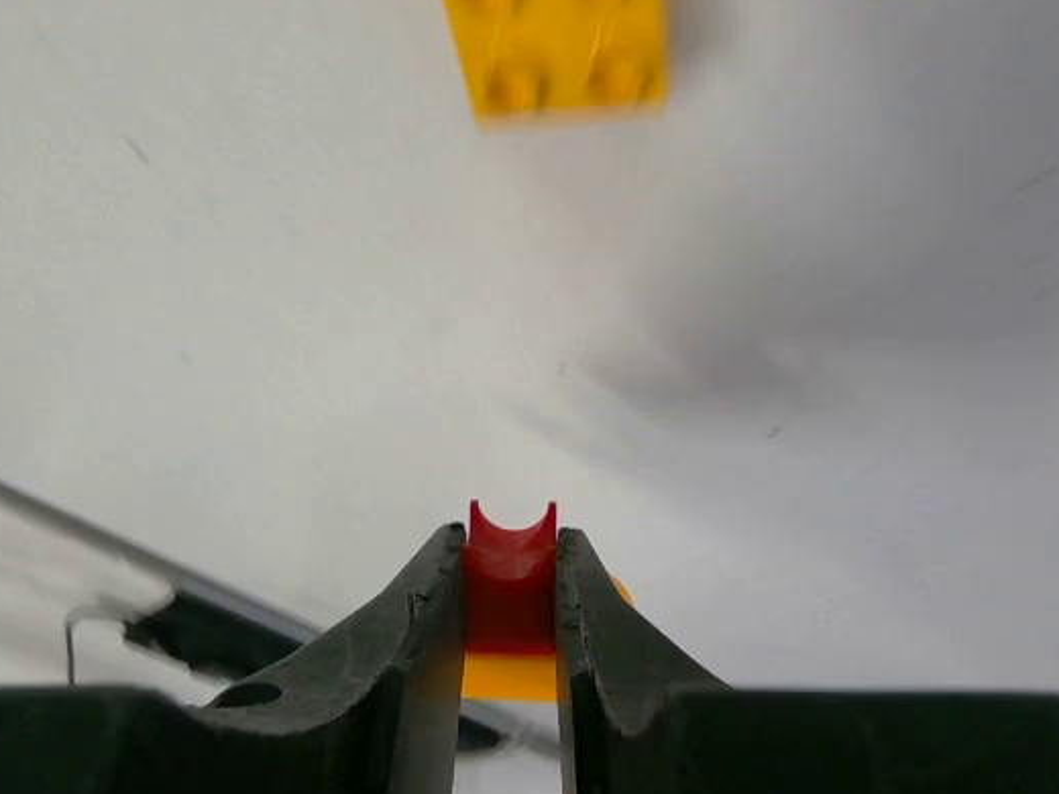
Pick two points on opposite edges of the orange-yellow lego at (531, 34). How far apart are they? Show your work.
Real span ≈ 2.9 cm
Opposite edges: (457, 39), (667, 26)
Span in pixels = sqrt((667 - 457)^2 + (39 - 26)^2) = 210 px
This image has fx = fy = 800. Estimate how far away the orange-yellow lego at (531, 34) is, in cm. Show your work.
Distance = focal length * real span / span in pixels = 800 * 2.9 / 210 = 11.0 cm
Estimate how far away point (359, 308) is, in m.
0.19
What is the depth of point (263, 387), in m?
0.22
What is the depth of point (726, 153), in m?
0.14
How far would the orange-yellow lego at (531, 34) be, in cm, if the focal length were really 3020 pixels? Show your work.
Distance = focal length * real span / span in pixels = 3020 * 2.9 / 210 = 41.7 cm
